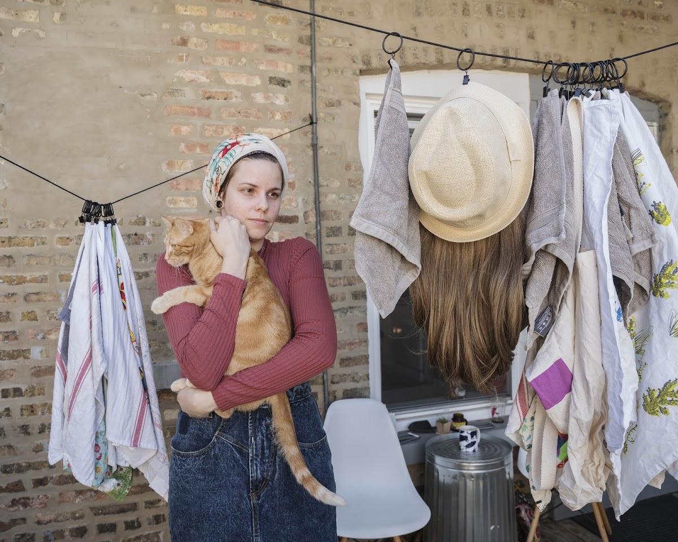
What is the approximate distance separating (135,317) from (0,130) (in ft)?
4.02

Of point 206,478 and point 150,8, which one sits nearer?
point 206,478

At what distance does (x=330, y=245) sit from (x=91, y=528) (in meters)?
2.00

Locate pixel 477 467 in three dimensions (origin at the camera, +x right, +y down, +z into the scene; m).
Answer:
(0.78, 1.10, 2.89)

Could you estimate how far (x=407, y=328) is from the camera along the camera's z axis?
3539 millimetres

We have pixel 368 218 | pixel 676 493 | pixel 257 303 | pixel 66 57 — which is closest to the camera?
pixel 368 218

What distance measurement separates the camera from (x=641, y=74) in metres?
3.56

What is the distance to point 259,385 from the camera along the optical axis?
4.75 ft

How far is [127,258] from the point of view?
218cm

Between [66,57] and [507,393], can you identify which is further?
[507,393]

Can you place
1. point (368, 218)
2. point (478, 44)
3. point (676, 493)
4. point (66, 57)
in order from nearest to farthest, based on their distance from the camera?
1. point (368, 218)
2. point (66, 57)
3. point (478, 44)
4. point (676, 493)

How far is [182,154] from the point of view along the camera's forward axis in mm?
2766

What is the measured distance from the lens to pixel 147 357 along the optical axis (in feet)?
7.23

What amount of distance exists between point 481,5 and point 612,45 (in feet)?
3.29

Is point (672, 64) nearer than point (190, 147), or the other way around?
point (190, 147)

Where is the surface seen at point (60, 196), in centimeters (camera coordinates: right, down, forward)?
(-141, -38, 260)

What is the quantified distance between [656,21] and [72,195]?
3973 millimetres

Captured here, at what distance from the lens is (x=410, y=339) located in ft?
12.2

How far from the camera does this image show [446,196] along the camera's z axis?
1281mm

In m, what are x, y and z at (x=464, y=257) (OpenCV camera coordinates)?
(0.35, -0.04, 1.42)

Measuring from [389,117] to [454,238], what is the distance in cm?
37

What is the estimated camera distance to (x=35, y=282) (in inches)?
102

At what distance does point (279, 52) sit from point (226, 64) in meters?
0.31
